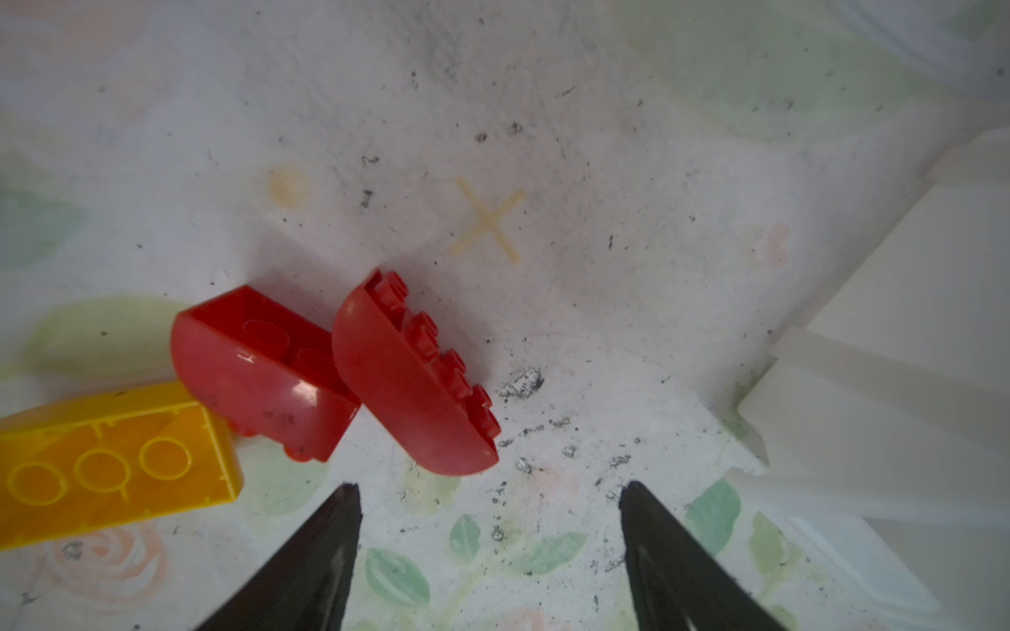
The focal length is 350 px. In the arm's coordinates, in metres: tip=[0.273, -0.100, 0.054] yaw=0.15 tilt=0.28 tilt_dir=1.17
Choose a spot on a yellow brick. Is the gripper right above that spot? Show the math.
Yellow brick: pixel (109, 459)
Spot straight below the gripper: (487, 472)
Offset right in the image ≈ -0.107 m
Offset up in the image ≈ 0.009 m
Image right, in the arm's axes = (cos(yaw), sin(yaw)) = (cos(0.15), sin(0.15)) = (0.989, 0.149)
Image up, in the arm's axes = (-sin(yaw), cos(yaw)) = (-0.149, 0.989)
Move = offset right × image right + offset up × image up = -0.107 × (0.989, 0.149) + 0.009 × (-0.149, 0.989) = (-0.107, -0.007) m
Goal = tip + move = (0.273, -0.100) + (-0.107, -0.007) = (0.166, -0.107) m
Distance to move = √((-0.107)² + (-0.007)²) = 0.107 m
Lined up (within 0.02 m)? 0.107 ≥ 0.02, so no
